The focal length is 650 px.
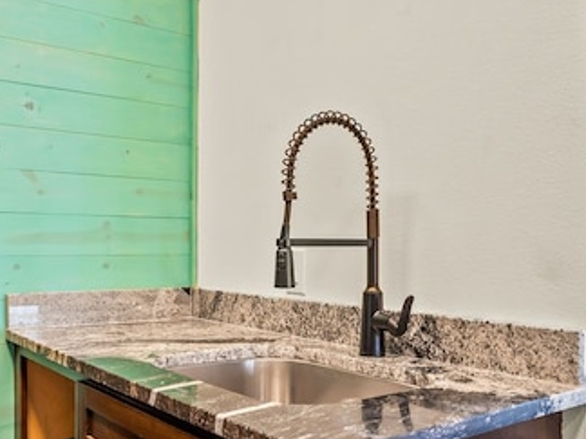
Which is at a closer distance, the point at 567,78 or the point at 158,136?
the point at 567,78

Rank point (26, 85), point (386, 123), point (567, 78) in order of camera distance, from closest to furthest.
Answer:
point (567, 78) → point (386, 123) → point (26, 85)

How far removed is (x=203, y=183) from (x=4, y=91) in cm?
69

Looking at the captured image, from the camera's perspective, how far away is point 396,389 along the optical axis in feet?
4.28

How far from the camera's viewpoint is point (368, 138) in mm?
1550

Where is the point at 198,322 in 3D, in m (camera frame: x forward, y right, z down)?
(2.07, -0.31, 0.33)

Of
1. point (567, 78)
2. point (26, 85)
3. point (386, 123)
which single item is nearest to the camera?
point (567, 78)

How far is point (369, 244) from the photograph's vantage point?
1.47m

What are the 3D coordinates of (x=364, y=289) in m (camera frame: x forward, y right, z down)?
(1.56, 0.17, 0.17)

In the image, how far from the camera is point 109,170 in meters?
2.04

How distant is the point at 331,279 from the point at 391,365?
382mm

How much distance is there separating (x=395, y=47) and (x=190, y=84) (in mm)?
906

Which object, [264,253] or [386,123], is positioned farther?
[264,253]

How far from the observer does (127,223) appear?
208 cm

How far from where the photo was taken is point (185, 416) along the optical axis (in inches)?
41.1

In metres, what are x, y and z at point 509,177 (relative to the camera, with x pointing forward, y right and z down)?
(1.33, 0.43, -0.08)

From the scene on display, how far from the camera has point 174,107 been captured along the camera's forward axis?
2201 millimetres

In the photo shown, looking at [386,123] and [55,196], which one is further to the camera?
[55,196]

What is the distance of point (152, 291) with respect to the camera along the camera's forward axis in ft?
6.93

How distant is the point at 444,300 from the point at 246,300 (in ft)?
2.37

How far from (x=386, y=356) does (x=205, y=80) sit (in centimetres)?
119

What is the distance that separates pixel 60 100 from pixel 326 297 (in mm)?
999

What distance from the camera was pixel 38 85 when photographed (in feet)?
6.22
